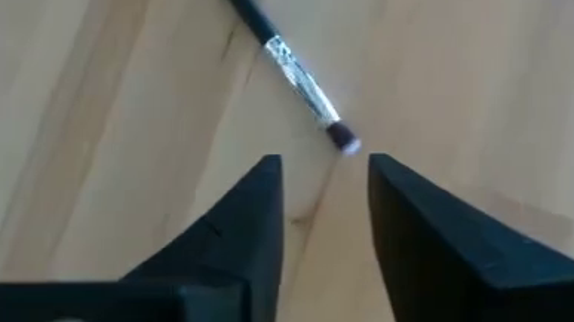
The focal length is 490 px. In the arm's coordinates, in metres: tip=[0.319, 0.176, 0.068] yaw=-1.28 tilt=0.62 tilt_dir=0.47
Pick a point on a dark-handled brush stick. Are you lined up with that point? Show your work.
Dark-handled brush stick: at (260, 27)
Going straight down, the gripper lands at: (341, 195)
Offset right in the image: about -0.031 m
Offset up in the image: about 0.065 m
Image right, in the arm's axes = (cos(yaw), sin(yaw)) = (cos(-1.28), sin(-1.28)) = (0.287, -0.958)
Image up, in the arm's axes = (-sin(yaw), cos(yaw)) = (0.958, 0.287)
Move = offset right * image right + offset up * image up = -0.031 * (0.287, -0.958) + 0.065 * (0.958, 0.287) = (0.053, 0.048) m
New position = tip + move = (0.319, 0.176) + (0.053, 0.048) = (0.372, 0.224) m
Distance to move = sqrt(0.053^2 + 0.048^2) = 0.072 m
Lined up (within 0.02 m)? 0.072 >= 0.02, so no
